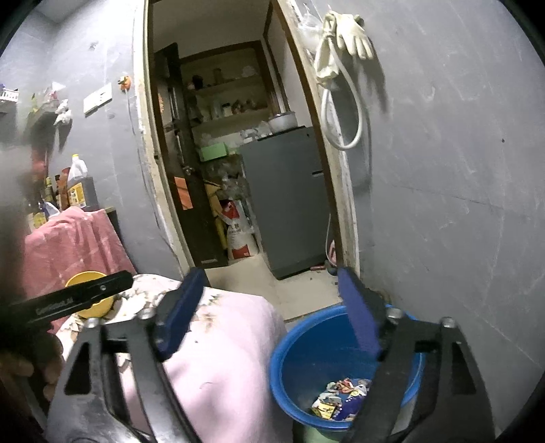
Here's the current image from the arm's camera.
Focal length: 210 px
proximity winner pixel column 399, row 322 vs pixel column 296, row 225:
pixel column 399, row 322
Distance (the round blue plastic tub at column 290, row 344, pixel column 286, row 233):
889 millimeters
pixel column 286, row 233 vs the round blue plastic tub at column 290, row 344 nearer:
the round blue plastic tub at column 290, row 344
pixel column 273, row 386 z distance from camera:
240 millimeters
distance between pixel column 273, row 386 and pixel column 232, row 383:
67 millimeters
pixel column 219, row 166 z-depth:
1831 millimeters
